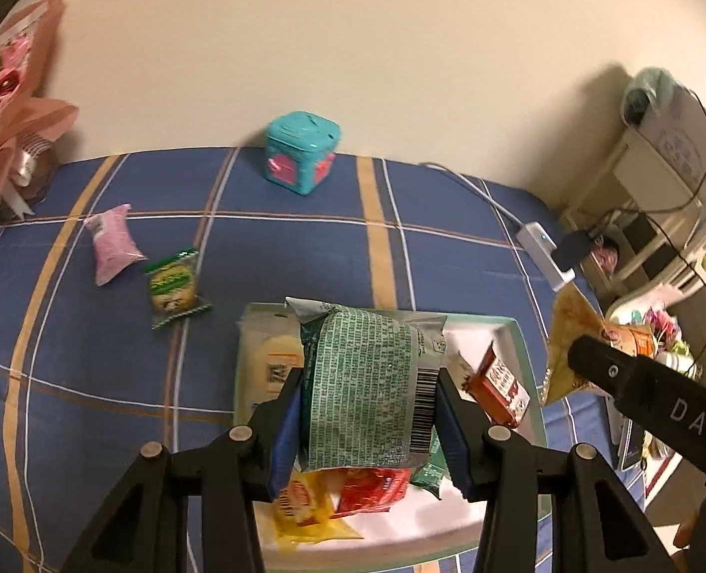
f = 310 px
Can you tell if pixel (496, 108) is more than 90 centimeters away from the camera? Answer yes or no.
No.

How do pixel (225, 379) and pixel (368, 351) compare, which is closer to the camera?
Pixel (368, 351).

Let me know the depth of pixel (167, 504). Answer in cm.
Roughly 4.8 centimeters.

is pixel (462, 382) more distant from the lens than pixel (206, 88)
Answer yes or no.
No.

